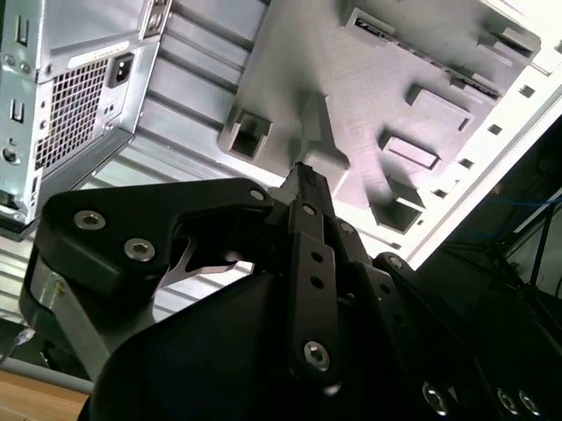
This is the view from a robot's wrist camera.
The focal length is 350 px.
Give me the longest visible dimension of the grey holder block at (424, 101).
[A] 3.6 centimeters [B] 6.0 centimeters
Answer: B
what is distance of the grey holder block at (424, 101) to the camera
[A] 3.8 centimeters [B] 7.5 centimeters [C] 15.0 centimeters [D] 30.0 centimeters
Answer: D
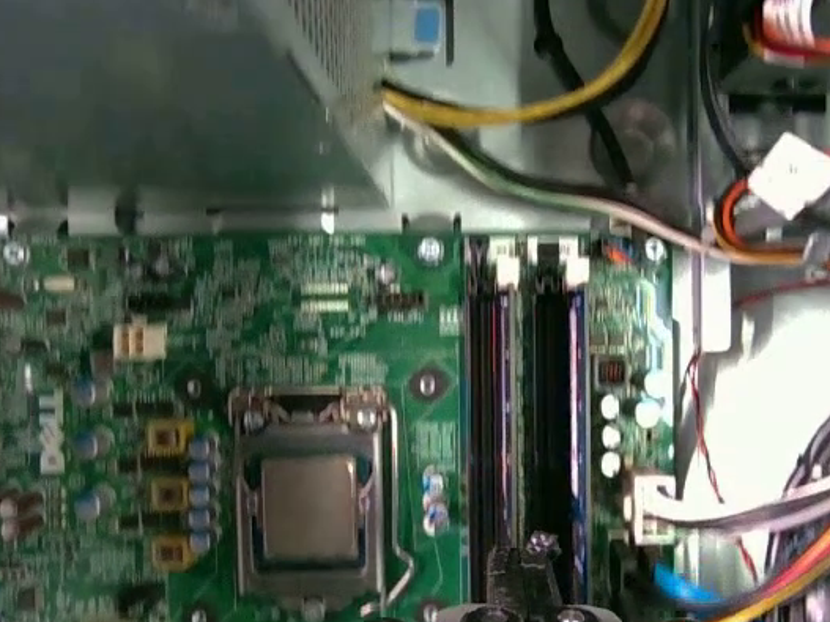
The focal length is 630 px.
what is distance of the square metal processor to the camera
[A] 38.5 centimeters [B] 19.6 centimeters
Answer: B
